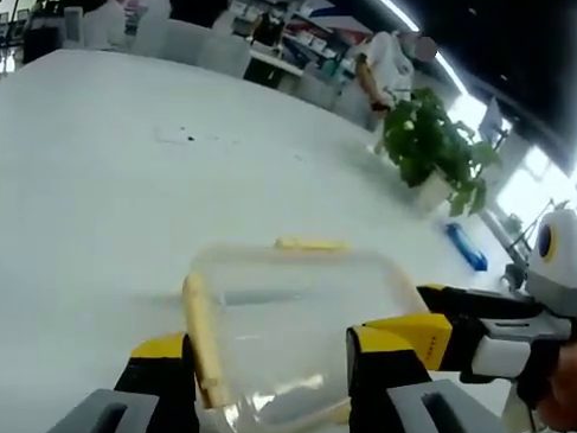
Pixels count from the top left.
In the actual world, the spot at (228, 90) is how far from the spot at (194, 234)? 56.5 centimetres
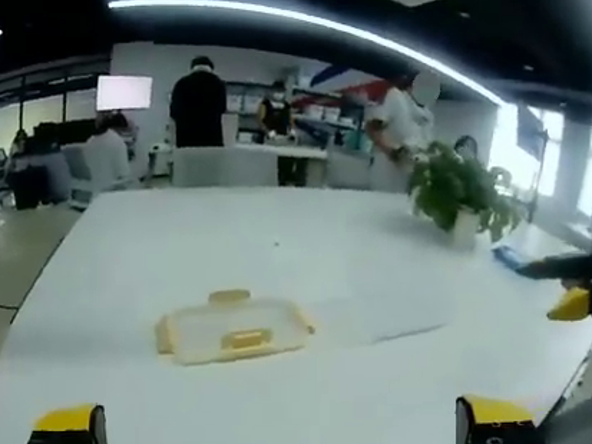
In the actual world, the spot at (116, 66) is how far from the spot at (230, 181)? 449.4 centimetres
